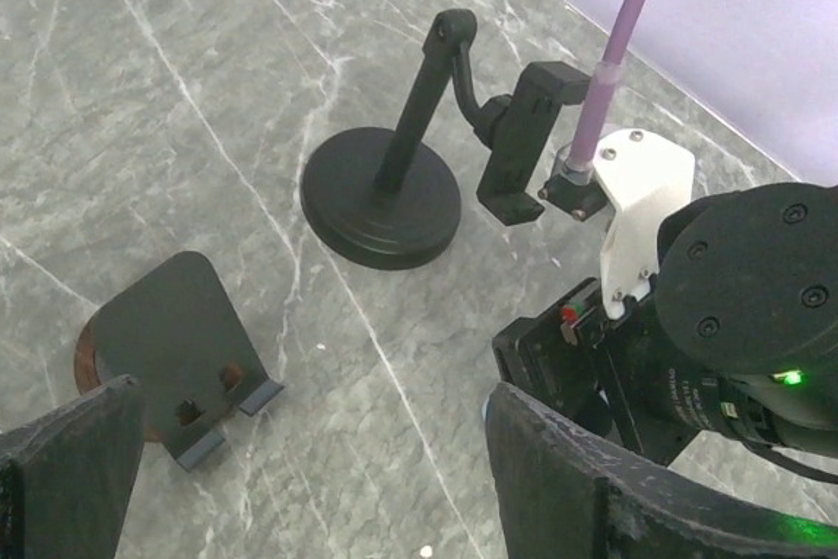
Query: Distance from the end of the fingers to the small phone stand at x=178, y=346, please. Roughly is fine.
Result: Around 7 inches.
